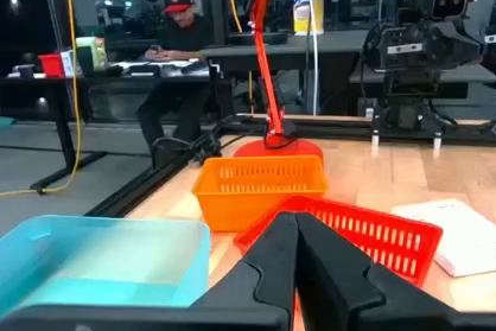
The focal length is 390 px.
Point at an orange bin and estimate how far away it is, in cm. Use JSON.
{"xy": [245, 178], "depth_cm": 52.7}
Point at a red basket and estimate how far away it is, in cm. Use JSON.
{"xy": [395, 240], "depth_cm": 35.8}
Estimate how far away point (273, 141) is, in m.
0.648
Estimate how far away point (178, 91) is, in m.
2.654
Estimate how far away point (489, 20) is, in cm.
51.3
